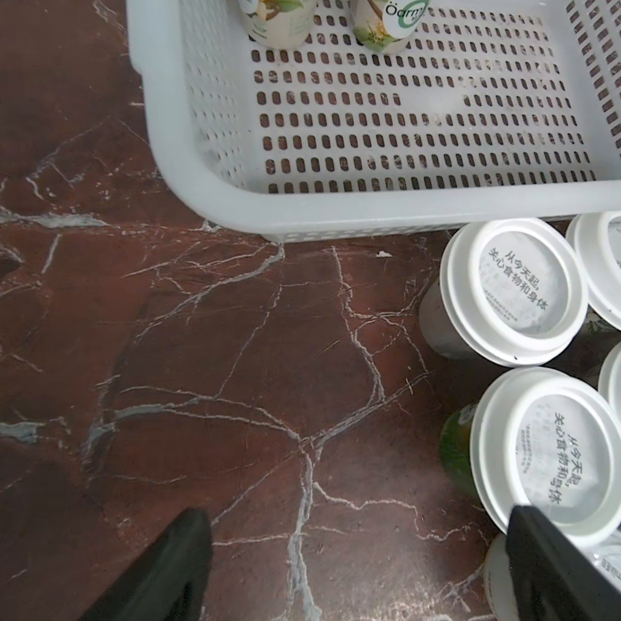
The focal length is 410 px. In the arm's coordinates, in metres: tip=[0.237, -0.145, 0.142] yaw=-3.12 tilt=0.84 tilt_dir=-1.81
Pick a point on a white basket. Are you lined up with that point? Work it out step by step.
White basket: pixel (407, 210)
Where the gripper would land if lowered vertically: (289, 478)
Gap right in the image ≈ 0.027 m
Gap up in the image ≈ 0.094 m
Image right, in the arm's axes = (cos(yaw), sin(yaw)) = (cos(-3.12), sin(-3.12)) = (-1.000, -0.022)
Image up, in the arm's axes = (-sin(yaw), cos(yaw)) = (0.022, -1.000)
Move = gap right × image right + gap up × image up = 0.027 × (-1.000, -0.022) + 0.094 × (0.022, -1.000) = (-0.025, -0.095) m
Goal = tip + move = (0.237, -0.145) + (-0.025, -0.095) = (0.212, -0.240) m
Length of the move = √((-0.025)² + (-0.095)²) = 0.098 m
Lined up (within 0.02 m)? 0.098 ≥ 0.02, so no
